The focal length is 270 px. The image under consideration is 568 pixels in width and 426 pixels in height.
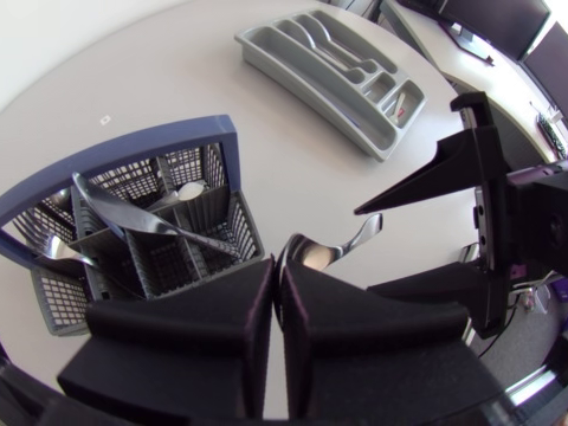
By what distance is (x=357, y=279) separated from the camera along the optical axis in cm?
36.2

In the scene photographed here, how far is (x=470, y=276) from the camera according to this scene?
0.132 m

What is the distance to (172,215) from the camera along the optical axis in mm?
232

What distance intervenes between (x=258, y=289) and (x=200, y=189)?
18.8 centimetres

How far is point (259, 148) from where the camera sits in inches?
15.82

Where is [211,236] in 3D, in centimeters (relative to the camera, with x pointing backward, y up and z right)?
(-32.7, -3.0, -9.1)

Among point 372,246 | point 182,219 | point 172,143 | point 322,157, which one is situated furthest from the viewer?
point 322,157

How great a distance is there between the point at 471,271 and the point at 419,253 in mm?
289

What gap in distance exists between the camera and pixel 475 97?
0.393ft

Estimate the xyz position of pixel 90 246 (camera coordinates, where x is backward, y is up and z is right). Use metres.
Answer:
(-0.208, -0.036, -0.185)

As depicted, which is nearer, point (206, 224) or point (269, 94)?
point (206, 224)

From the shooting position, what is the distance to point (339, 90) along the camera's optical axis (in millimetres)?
459

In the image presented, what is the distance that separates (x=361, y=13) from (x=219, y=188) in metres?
1.393

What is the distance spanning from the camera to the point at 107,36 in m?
0.427

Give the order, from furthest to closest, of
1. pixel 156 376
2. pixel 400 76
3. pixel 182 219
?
pixel 400 76, pixel 182 219, pixel 156 376

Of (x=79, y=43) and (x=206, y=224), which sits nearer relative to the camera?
(x=206, y=224)

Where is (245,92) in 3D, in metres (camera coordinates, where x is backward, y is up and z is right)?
(-0.438, 0.212, -0.068)

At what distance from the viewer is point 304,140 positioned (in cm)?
42.7

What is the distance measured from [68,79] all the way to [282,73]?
44.8cm

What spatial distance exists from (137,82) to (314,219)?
39.8 cm

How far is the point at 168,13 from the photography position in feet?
1.618

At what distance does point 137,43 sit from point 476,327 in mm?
699

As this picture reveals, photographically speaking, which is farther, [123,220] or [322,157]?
[322,157]
